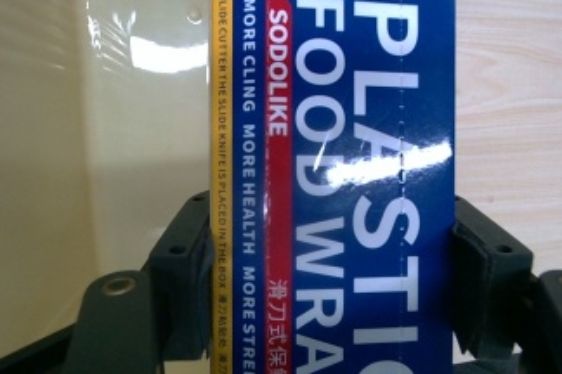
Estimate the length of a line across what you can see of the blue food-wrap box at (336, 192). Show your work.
Actual size ≈ 5.3 cm
Opposite edges: (212, 192), (453, 192)
Apparent size = 453 - 212 = 241 px
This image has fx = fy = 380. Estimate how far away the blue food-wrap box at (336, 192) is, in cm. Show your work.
Distance from the camera = focal length × actual size / apparent size = 380 × 5.3 / 241 = 8.4 cm
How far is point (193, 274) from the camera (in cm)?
7.2
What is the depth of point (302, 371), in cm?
8.1
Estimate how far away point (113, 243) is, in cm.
25.3
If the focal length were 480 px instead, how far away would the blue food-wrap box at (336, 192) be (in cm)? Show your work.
Distance from the camera = focal length × actual size / apparent size = 480 × 5.3 / 241 = 10.6 cm
